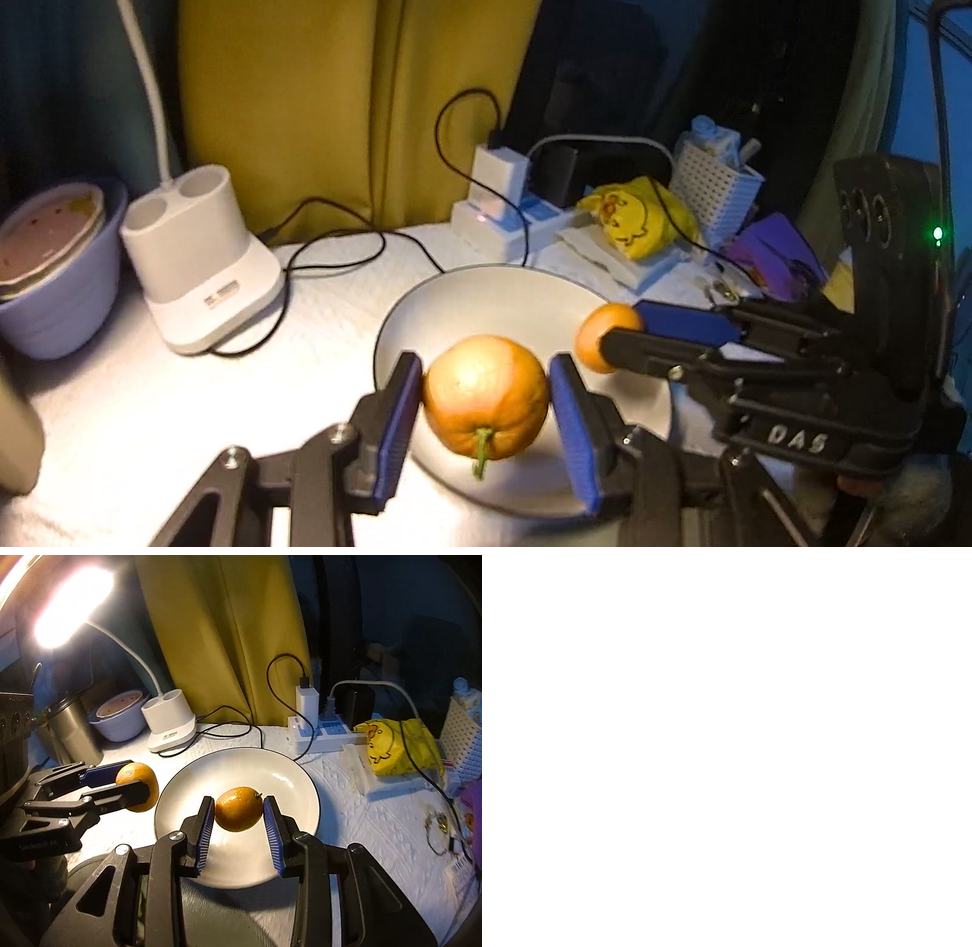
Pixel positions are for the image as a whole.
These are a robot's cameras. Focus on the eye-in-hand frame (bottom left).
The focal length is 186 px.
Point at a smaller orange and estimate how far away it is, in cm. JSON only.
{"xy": [238, 809], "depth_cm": 11.6}
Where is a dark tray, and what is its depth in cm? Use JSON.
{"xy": [210, 910], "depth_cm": 12.1}
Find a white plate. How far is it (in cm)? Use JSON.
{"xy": [289, 766], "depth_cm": 21.8}
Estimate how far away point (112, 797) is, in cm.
10.3
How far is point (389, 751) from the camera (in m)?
0.165
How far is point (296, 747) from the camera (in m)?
0.261
